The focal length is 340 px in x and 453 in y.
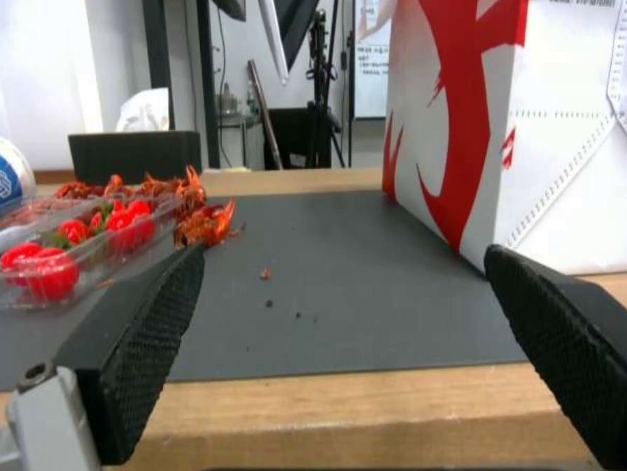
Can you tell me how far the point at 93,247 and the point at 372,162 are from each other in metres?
2.682

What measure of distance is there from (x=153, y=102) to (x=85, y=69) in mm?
168

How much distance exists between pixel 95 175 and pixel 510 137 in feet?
2.388

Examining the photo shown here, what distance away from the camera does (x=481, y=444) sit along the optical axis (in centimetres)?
15.0

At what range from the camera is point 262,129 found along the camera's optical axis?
8.695 feet

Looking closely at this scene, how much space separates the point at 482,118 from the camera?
263mm

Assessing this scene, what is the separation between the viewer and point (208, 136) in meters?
1.362

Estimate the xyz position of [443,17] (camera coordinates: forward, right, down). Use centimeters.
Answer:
(31.4, 12.2, -15.3)

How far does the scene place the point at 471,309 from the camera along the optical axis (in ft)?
0.744

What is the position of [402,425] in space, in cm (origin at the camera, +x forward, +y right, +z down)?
(15.0, 4.0, 6.4)

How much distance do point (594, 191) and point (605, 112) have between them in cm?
4.4

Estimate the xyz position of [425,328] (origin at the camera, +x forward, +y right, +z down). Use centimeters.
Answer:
(21.2, 7.1, 4.4)

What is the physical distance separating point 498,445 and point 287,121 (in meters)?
2.683

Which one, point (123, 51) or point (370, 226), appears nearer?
point (370, 226)

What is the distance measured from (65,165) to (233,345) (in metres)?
0.750

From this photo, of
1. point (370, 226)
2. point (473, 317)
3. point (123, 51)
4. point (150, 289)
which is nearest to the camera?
point (150, 289)

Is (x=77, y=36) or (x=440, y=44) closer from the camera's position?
(x=440, y=44)

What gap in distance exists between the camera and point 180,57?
108.3 centimetres

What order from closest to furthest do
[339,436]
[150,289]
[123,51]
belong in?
1. [150,289]
2. [339,436]
3. [123,51]

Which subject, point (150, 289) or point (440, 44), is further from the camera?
point (440, 44)

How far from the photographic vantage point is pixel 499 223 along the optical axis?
253 millimetres

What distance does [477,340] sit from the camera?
0.198 meters

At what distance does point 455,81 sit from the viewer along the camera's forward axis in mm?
299
